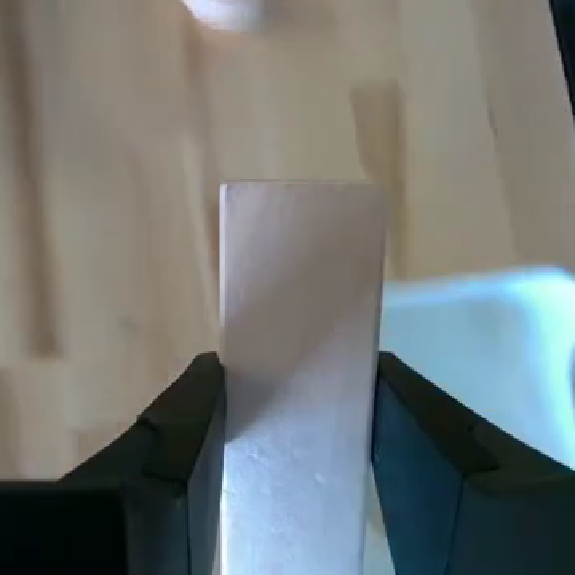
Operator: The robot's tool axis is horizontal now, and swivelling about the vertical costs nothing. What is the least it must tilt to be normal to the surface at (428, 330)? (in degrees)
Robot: 90 degrees
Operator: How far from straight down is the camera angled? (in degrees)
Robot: 8 degrees
